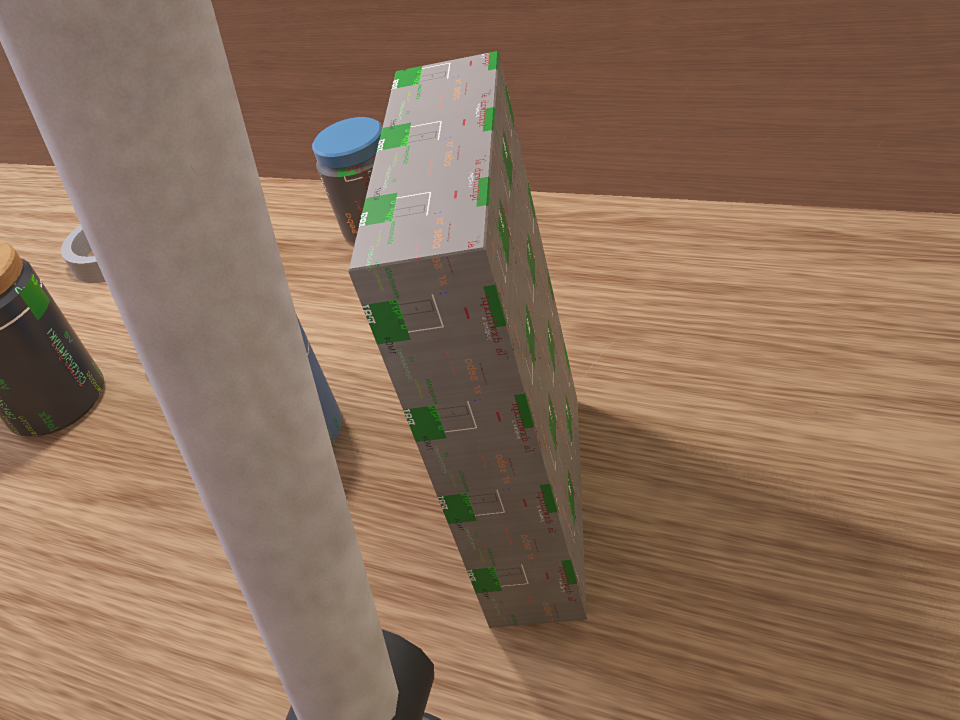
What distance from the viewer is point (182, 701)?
0.564 metres

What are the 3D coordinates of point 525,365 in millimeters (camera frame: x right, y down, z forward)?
(21, 2, 440)

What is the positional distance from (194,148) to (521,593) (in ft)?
1.224

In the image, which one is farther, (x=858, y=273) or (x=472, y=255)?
(x=858, y=273)

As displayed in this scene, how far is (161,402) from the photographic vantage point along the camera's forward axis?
266 mm

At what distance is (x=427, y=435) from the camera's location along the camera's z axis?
44.7 centimetres

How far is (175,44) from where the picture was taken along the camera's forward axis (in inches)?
7.66

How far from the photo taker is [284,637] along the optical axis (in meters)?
0.338

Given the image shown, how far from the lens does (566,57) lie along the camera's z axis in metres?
2.432

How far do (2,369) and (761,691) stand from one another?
22.59 inches

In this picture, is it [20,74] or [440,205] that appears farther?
[440,205]

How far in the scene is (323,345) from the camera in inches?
30.81

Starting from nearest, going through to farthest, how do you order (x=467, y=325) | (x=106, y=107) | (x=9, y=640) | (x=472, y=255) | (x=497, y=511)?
(x=106, y=107) → (x=472, y=255) → (x=467, y=325) → (x=497, y=511) → (x=9, y=640)

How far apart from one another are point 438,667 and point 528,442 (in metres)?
0.170

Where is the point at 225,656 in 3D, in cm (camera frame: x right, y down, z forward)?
(-15.2, 17.7, 58.0)

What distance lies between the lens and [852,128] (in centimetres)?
191.8

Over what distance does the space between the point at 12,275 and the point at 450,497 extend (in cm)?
42.2
